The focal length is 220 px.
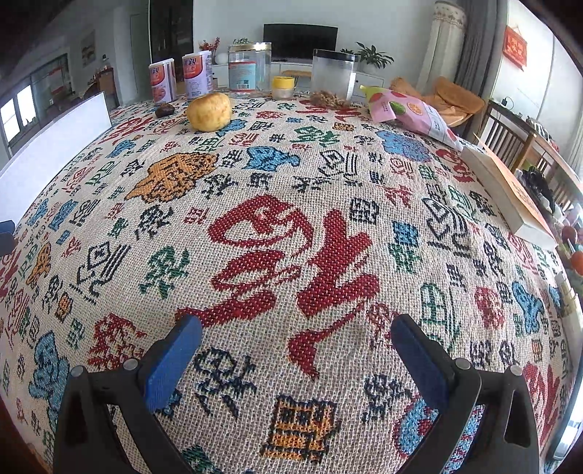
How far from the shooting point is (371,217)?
170 millimetres

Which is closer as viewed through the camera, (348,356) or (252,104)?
(348,356)

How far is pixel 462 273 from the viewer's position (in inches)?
5.69

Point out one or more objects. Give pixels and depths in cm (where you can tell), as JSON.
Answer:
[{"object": "pink snack bag", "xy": [412, 111], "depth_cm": 29.3}, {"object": "cloth", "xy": [291, 237], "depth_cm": 15.4}, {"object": "book", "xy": [510, 193]}, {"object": "dark fruit", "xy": [164, 110], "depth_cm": 31.3}, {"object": "frosted container", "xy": [333, 74], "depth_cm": 30.7}, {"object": "cans", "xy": [197, 74], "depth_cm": 32.7}]

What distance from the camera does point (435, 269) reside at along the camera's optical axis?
0.470 feet

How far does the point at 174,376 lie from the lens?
0.07 metres

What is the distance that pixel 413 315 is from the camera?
121 mm

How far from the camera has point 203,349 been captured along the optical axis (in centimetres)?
10.4

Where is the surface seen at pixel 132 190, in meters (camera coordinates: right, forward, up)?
(-0.167, 0.181, 0.062)

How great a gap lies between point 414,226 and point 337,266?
0.266 feet

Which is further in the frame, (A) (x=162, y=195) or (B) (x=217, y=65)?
(B) (x=217, y=65)

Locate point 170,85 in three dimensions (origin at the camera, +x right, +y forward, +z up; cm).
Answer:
(-29.9, 36.8, 39.6)

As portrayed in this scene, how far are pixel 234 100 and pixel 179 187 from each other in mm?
305

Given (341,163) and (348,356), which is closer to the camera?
(348,356)

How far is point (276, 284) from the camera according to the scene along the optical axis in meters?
0.13

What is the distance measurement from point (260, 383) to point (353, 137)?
0.30 metres

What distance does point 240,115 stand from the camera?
0.31 metres

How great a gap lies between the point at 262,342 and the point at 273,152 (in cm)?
18.9
